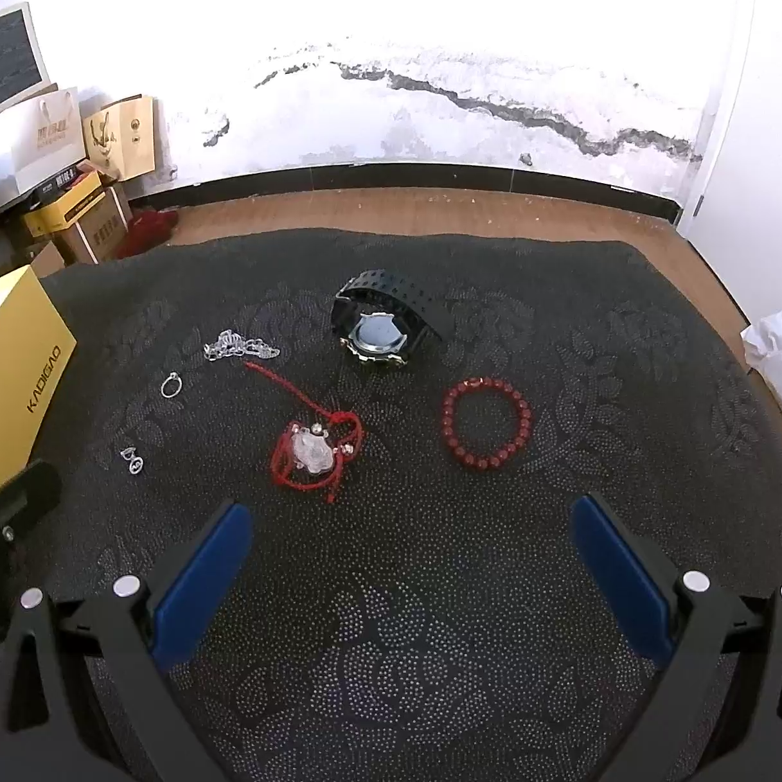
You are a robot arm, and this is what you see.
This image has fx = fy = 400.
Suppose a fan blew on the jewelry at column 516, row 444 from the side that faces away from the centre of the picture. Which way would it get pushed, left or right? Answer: Left.
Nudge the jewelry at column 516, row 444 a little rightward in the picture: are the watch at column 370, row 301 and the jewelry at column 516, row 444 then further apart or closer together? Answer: Further apart.
